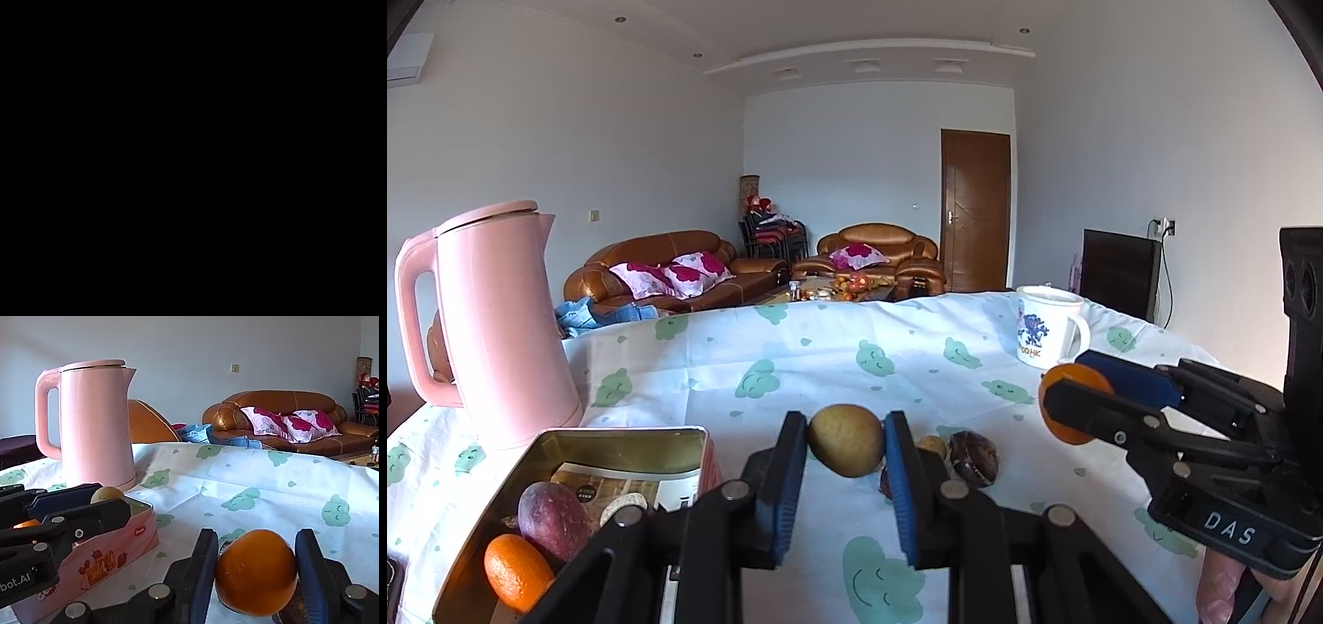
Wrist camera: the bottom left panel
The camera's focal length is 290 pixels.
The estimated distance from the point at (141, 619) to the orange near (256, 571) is 49mm.
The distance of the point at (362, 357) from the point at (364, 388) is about 756mm.
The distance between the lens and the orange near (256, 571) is 100mm.
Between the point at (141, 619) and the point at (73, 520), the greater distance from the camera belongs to the point at (73, 520).
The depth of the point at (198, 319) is 2653mm.
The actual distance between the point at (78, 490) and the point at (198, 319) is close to 2920mm.
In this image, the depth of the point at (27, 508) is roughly 163mm.
